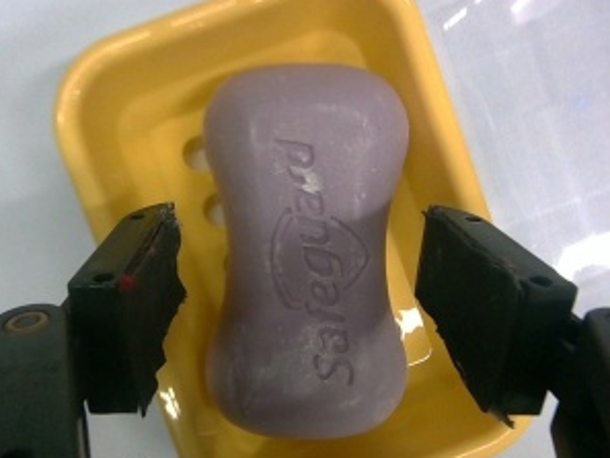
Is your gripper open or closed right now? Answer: It is open
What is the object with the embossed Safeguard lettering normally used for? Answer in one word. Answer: Washing
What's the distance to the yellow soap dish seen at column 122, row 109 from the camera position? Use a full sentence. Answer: The yellow soap dish seen at column 122, row 109 is at a depth of 120 millimetres.
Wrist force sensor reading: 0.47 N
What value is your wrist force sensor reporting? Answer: My wrist force sensor is reporting 0.47 N.
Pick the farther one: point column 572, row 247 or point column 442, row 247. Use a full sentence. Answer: Of point column 572, row 247 and point column 442, row 247, the more remote from the camera is point column 572, row 247.
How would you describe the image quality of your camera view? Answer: The picture is a little soft and grainy, but the main objects are clear.
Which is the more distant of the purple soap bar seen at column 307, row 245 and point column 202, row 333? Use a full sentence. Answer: Checking the purple soap bar seen at column 307, row 245 against point column 202, row 333, the farther from the camera turns out to be point column 202, row 333.
